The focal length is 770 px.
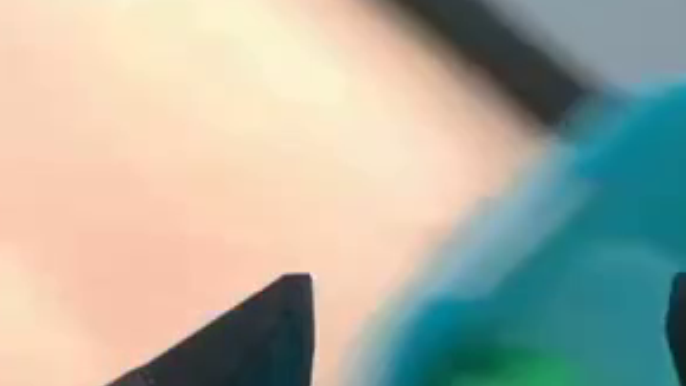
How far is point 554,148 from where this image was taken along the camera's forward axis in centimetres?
26.4

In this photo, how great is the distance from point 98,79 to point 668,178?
19.6cm

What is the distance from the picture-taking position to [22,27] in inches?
11.46

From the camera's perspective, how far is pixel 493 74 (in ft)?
0.901

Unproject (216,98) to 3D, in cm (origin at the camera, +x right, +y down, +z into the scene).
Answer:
(-4.4, -3.4, 27.7)

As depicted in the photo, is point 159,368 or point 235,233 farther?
point 235,233

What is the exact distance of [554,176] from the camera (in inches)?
6.98

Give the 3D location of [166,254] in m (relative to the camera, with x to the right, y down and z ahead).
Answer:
(-0.056, 0.020, 0.252)

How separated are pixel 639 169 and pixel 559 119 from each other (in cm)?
5.9

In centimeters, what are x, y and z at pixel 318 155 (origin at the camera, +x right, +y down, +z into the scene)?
(-0.8, -1.3, 26.6)

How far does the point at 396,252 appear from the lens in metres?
0.250

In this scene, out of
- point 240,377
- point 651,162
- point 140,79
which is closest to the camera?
point 240,377

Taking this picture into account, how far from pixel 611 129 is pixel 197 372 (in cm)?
13.5

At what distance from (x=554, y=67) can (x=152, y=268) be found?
149mm

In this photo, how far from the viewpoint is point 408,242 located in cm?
25.1

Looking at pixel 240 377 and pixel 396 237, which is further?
pixel 396 237

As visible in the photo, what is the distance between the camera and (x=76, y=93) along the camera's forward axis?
27.9 centimetres

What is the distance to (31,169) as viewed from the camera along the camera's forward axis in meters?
0.266

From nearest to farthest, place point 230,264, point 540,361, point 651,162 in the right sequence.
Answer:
point 651,162, point 540,361, point 230,264

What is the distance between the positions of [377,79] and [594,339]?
11.8 centimetres

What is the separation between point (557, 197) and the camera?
0.178 m

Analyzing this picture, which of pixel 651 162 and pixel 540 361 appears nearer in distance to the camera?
pixel 651 162

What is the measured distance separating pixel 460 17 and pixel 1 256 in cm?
17.3
